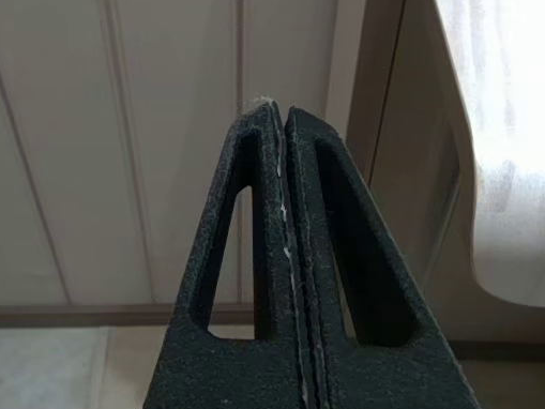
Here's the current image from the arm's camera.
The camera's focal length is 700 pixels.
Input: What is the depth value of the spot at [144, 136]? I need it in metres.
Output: Looks like 0.658 m.
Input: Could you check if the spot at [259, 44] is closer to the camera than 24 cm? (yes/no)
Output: no
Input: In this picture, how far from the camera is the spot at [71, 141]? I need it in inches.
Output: Looks like 26.1 in.
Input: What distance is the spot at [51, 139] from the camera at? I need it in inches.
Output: 26.0 in.
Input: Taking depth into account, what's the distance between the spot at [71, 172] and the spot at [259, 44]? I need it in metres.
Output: Around 0.260 m.
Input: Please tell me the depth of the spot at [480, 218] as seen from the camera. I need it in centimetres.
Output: The camera is 27.5 cm from the spot at [480, 218].
